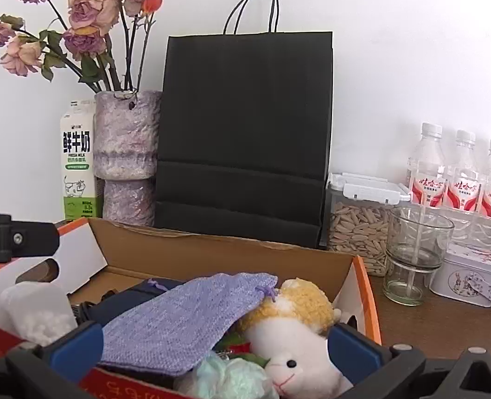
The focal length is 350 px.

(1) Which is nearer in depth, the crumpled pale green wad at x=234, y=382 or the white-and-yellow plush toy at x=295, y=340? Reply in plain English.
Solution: Checking the crumpled pale green wad at x=234, y=382 against the white-and-yellow plush toy at x=295, y=340, the one with less depth is the crumpled pale green wad.
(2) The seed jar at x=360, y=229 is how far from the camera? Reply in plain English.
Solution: From the viewpoint of this photo, the seed jar at x=360, y=229 is 45.3 cm away.
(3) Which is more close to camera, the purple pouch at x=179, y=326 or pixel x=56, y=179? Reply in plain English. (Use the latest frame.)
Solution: Between the purple pouch at x=179, y=326 and pixel x=56, y=179, the lens is nearest to the purple pouch at x=179, y=326.
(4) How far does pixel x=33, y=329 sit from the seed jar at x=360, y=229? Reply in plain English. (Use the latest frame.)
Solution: As the crow flies, the seed jar at x=360, y=229 to pixel x=33, y=329 is 40.2 cm.
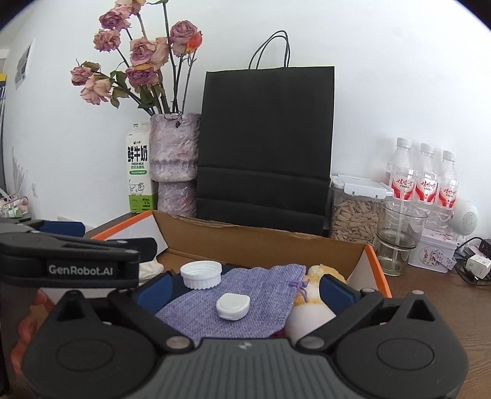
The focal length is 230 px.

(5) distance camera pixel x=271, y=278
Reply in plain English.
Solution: The z-distance from the camera to pixel x=271, y=278 is 20.6 cm.
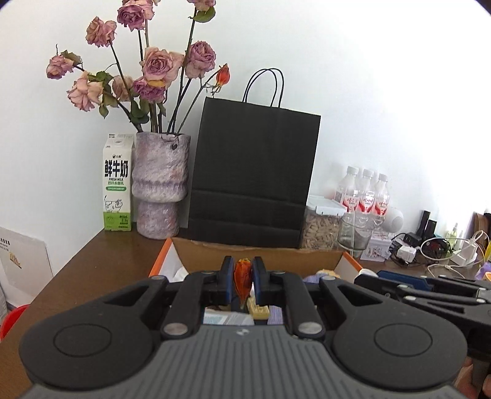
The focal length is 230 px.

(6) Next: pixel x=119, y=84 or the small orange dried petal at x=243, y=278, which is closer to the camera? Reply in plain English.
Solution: Measured from the camera, the closer of pixel x=119, y=84 and the small orange dried petal at x=243, y=278 is the small orange dried petal at x=243, y=278.
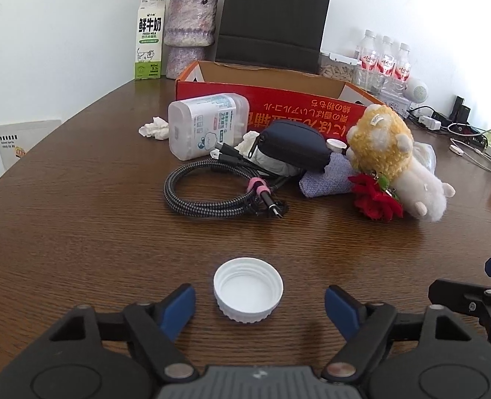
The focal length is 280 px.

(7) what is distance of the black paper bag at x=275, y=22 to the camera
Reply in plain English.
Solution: The black paper bag at x=275, y=22 lies at roughly 58.1 cm from the camera.
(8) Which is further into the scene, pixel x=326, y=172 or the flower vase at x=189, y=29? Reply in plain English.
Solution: Between pixel x=326, y=172 and the flower vase at x=189, y=29, the greater distance from the camera belongs to the flower vase at x=189, y=29.
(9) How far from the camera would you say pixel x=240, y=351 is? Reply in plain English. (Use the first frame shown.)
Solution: Along the camera's viewing axis, pixel x=240, y=351 is 22.4 cm out.
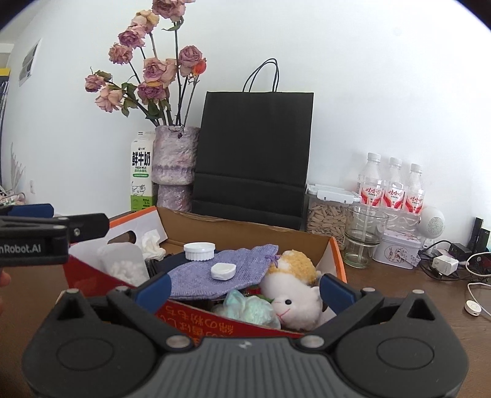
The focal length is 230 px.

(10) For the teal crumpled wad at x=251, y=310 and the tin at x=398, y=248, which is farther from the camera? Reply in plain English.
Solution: In this photo, of the teal crumpled wad at x=251, y=310 and the tin at x=398, y=248, the more distant one is the tin.
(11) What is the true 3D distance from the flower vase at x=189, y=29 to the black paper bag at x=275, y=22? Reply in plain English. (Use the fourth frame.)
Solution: Straight-line distance, the flower vase at x=189, y=29 to the black paper bag at x=275, y=22: 20.8 cm.
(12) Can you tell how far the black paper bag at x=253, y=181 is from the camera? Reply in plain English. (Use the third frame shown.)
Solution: The camera sees the black paper bag at x=253, y=181 at a depth of 48.9 cm.
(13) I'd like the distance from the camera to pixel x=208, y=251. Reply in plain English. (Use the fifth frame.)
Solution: The estimated depth of pixel x=208, y=251 from the camera is 28.1 cm.
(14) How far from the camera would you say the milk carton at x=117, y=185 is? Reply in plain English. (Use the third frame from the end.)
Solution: Judging by eye, the milk carton at x=117, y=185 is 47.7 cm from the camera.
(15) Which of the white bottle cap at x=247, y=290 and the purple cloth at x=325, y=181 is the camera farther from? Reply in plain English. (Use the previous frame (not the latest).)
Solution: When the white bottle cap at x=247, y=290 and the purple cloth at x=325, y=181 are compared by camera distance, the farther is the purple cloth.
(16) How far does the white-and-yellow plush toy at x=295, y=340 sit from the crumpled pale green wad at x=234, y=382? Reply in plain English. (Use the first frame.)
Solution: The distance from the crumpled pale green wad at x=234, y=382 to the white-and-yellow plush toy at x=295, y=340 is 7.8 cm.
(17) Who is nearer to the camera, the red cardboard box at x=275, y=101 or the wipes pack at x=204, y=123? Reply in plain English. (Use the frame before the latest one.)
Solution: Comparing the red cardboard box at x=275, y=101 and the wipes pack at x=204, y=123, the smaller distance from the camera belongs to the wipes pack.
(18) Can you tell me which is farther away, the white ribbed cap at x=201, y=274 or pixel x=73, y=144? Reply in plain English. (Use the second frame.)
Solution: Of the white ribbed cap at x=201, y=274 and pixel x=73, y=144, the more distant from the viewpoint is pixel x=73, y=144.
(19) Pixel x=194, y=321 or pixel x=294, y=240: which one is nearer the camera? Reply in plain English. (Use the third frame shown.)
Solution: Comparing how far pixel x=194, y=321 and pixel x=294, y=240 are from the camera, the nearer is pixel x=194, y=321.
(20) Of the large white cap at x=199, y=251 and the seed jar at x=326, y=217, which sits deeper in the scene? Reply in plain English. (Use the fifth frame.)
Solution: In terms of distance to the camera, between the large white cap at x=199, y=251 and the seed jar at x=326, y=217 the larger belongs to the seed jar.
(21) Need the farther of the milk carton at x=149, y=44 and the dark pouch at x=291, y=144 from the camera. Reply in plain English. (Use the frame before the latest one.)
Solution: When the milk carton at x=149, y=44 and the dark pouch at x=291, y=144 are compared by camera distance, the farther is the milk carton.
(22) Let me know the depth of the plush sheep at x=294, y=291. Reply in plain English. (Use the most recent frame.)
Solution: The depth of the plush sheep at x=294, y=291 is 23.5 cm.
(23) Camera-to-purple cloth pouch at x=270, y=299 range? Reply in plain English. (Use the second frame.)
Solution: The range from the camera to the purple cloth pouch at x=270, y=299 is 18.2 cm.
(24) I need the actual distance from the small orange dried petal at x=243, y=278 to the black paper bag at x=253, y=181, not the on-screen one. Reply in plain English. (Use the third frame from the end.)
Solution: In the real scene, the small orange dried petal at x=243, y=278 and the black paper bag at x=253, y=181 are separated by 37.2 cm, point to point.
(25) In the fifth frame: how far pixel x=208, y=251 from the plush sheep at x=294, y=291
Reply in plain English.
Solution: Measured point to point, pixel x=208, y=251 and the plush sheep at x=294, y=291 are 11.6 cm apart.
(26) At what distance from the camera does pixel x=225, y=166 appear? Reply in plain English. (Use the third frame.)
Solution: The range from the camera to pixel x=225, y=166 is 47.7 cm.
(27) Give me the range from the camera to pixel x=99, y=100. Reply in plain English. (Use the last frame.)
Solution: The distance from the camera to pixel x=99, y=100 is 40.8 cm.
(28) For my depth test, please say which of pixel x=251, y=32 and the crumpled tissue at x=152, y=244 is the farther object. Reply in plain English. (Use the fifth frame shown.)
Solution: Depth comparison of pixel x=251, y=32 and the crumpled tissue at x=152, y=244: the farther is pixel x=251, y=32.
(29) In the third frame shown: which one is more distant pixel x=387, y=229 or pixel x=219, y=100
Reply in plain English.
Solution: For pixel x=387, y=229 versus pixel x=219, y=100, the deeper object is pixel x=387, y=229.
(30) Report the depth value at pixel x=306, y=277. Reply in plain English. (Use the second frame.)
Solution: From where the picture was taken, pixel x=306, y=277 is about 21.7 cm away.
